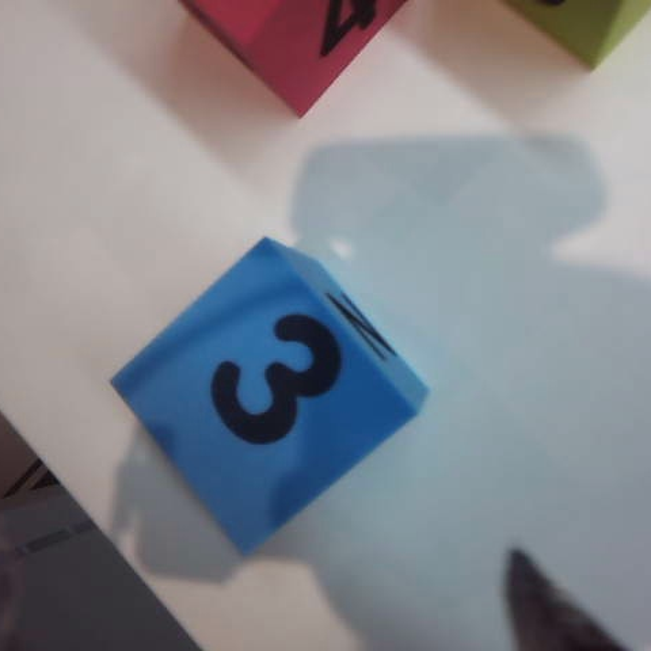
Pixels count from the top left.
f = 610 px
What is the Euclidean distance from the gripper fingertips to the blue cube?
1) 0.044 meters
2) 0.075 meters
=> 1) 0.044 meters
